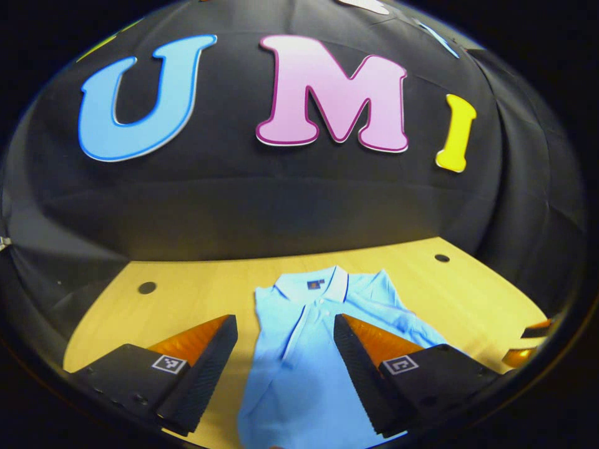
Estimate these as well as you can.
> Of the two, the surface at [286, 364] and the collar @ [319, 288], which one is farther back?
The collar @ [319, 288]
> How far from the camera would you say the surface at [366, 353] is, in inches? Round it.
3 in
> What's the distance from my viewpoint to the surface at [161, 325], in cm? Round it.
26 cm
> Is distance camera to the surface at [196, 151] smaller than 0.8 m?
Yes
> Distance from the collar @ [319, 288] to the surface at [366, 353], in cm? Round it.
32 cm
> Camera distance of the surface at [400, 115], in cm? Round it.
36 cm
